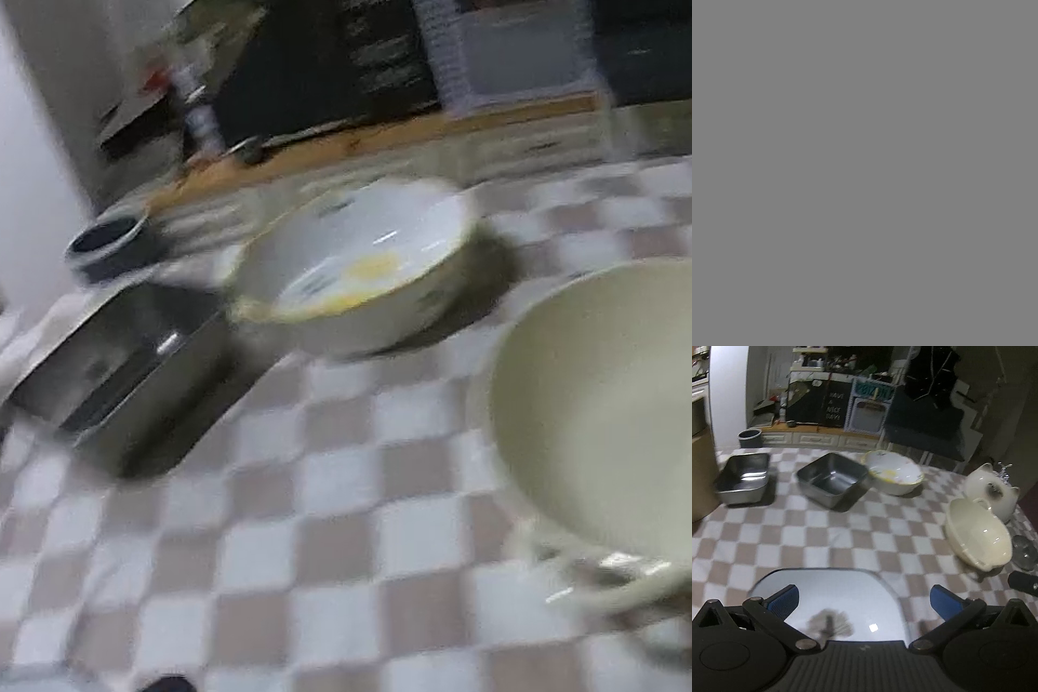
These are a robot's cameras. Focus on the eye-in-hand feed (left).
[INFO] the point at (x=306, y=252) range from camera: 0.57 meters
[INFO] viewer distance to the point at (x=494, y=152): 2.14 meters
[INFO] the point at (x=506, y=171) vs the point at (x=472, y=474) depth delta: 1.78 meters
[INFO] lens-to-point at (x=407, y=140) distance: 2.13 meters
